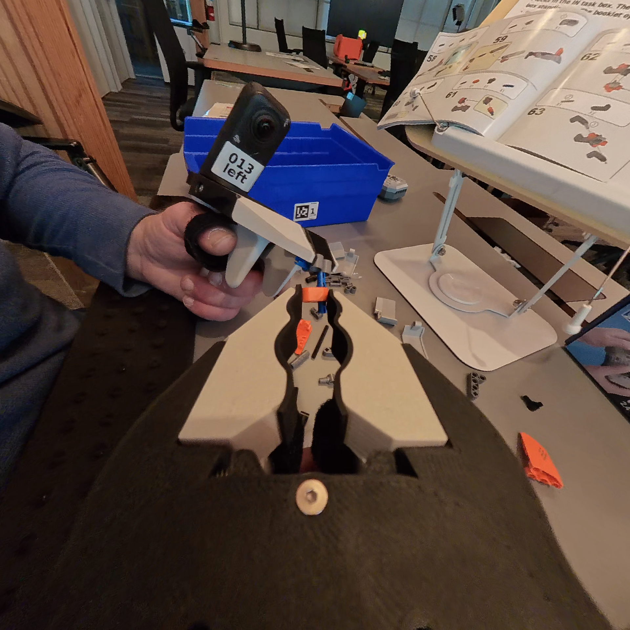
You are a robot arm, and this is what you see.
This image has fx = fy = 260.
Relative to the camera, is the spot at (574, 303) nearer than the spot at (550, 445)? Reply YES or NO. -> NO.
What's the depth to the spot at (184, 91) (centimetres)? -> 177.2
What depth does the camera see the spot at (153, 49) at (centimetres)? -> 456.9
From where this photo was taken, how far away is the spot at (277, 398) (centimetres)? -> 7.3
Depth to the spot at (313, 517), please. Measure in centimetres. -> 4.7
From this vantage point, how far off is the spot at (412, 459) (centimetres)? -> 6.0
